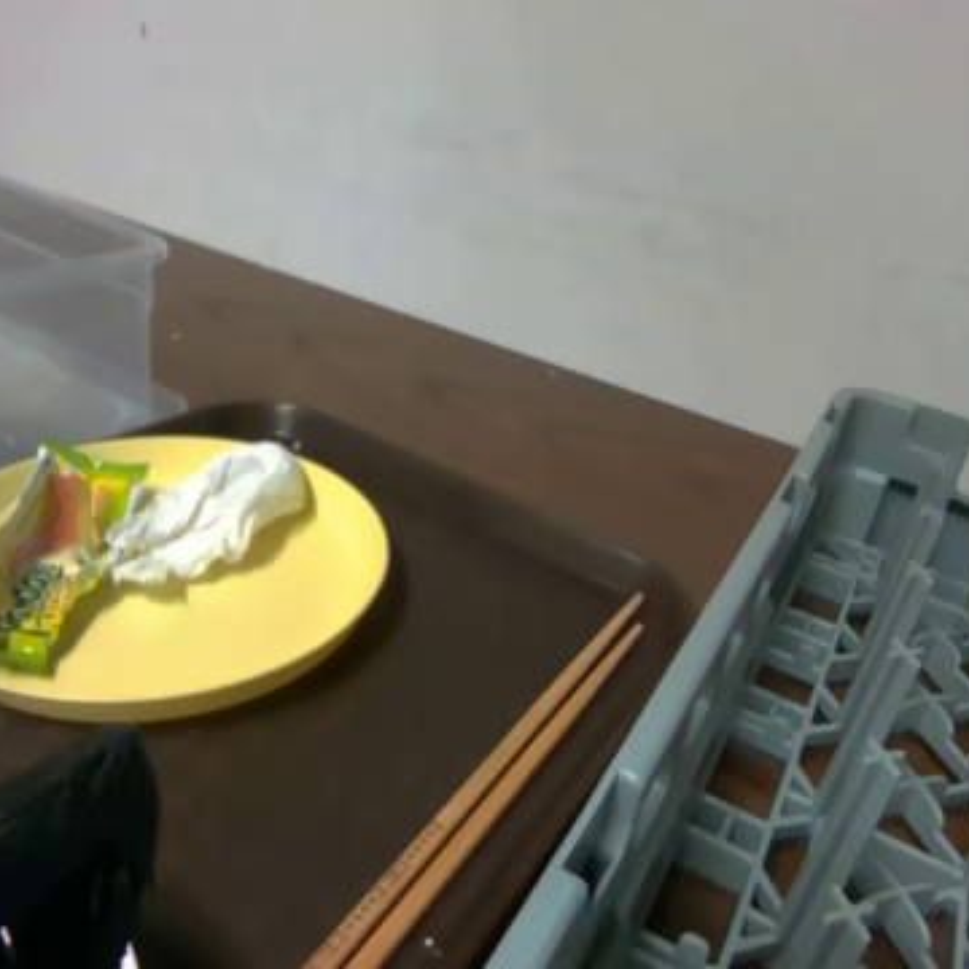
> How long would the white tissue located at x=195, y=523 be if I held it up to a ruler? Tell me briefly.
Probably 9.4 centimetres.
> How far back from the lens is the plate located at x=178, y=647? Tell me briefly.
Roughly 33.4 centimetres from the viewpoint.
